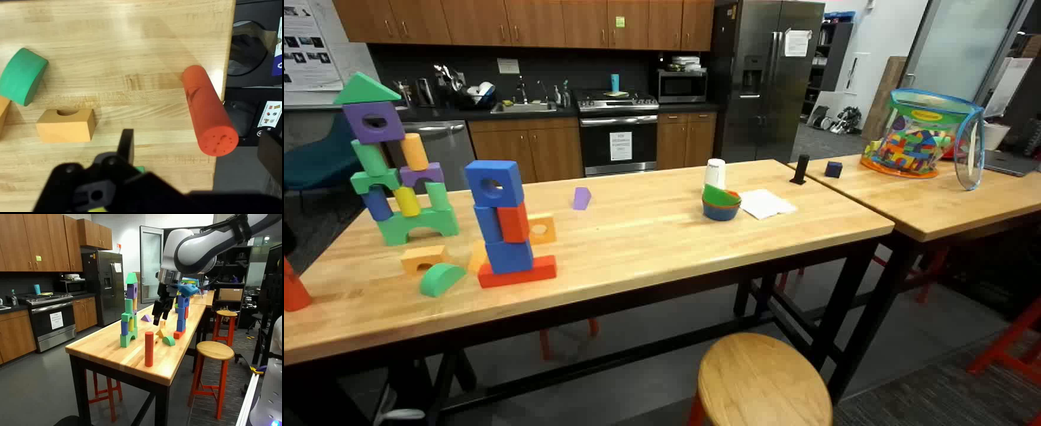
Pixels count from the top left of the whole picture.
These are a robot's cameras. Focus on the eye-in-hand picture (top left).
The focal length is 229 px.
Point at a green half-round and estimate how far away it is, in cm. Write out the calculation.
Location: (19, 76)
Endpoints: (10, 100), (34, 53)
Apparent span = √((34 - 10)² + (100 - 53)²) = 53 px
Actual span ≈ 7.1 cm
Distance from the camera = focal length · actual span / apparent span = 229 · 7.1 / 53 = 30.7 cm
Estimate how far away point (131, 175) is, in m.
0.10
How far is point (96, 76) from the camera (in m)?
0.34
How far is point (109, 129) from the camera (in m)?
0.39
